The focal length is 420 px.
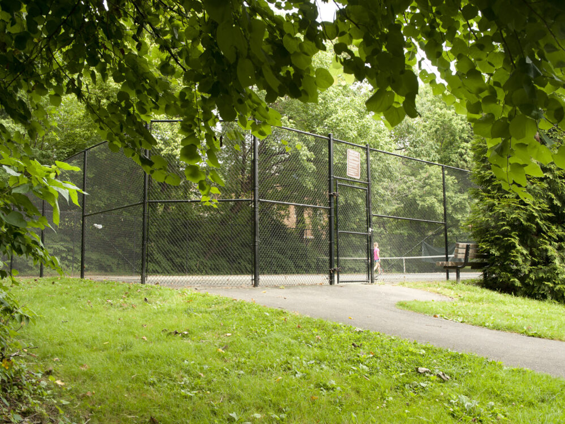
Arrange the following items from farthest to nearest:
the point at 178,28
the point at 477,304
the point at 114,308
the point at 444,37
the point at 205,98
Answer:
the point at 477,304
the point at 114,308
the point at 178,28
the point at 205,98
the point at 444,37

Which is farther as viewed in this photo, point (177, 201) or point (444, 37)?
point (177, 201)

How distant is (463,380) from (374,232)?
10839mm

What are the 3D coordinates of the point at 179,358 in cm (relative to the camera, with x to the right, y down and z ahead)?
(-87, 125, 359)

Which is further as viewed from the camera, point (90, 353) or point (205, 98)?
point (90, 353)

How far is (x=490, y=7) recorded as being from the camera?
1.02 m

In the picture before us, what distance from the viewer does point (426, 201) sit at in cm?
1371

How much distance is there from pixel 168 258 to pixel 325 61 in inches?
479

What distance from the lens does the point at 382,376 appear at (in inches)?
127

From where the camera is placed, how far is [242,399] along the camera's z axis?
288 cm

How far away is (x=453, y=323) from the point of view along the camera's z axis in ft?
17.4

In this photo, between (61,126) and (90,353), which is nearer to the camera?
(90,353)

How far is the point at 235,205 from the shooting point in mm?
8762

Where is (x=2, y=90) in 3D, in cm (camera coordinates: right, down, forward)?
(-146, -63, 221)

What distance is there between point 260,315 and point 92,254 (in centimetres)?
671

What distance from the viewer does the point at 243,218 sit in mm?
8533

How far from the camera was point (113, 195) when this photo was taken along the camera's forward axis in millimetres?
9615

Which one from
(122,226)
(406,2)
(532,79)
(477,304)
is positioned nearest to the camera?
(532,79)

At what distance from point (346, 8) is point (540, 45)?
1.86 feet

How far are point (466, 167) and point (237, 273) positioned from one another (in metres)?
19.7

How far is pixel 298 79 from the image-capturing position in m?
1.36

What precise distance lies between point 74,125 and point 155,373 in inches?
721

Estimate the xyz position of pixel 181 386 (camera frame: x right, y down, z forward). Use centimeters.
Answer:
(-75, 129, 313)
